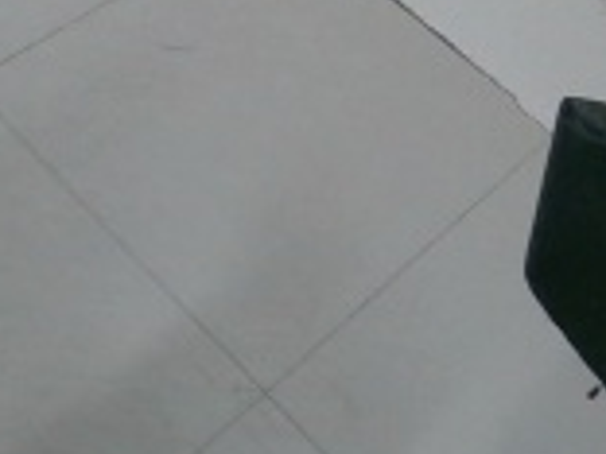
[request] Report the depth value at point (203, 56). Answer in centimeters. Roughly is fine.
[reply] 19
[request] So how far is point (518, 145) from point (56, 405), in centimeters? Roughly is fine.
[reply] 11
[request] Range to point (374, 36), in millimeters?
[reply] 199
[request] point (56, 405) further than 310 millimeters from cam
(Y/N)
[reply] N
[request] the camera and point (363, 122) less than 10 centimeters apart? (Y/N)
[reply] N
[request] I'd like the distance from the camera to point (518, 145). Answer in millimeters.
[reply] 189
